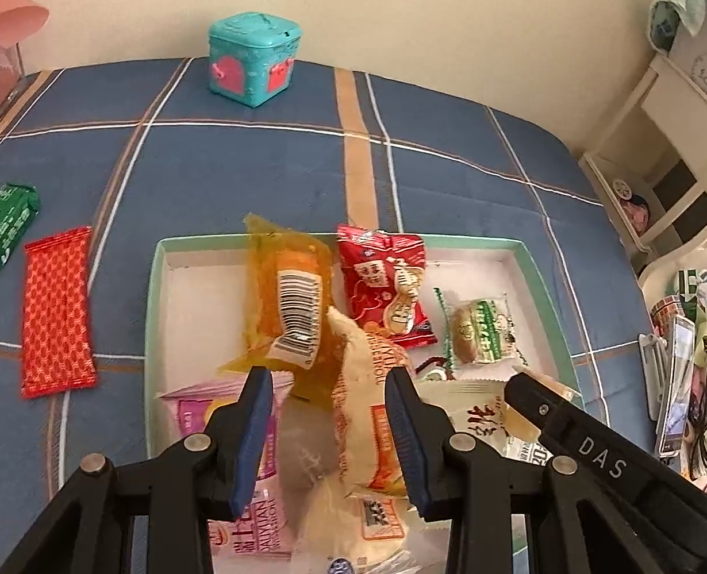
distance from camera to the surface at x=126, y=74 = 308 mm
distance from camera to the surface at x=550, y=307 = 262 mm
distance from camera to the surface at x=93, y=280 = 194 mm
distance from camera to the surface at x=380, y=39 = 376 mm
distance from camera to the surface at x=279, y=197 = 269 mm
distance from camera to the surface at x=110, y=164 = 239 mm
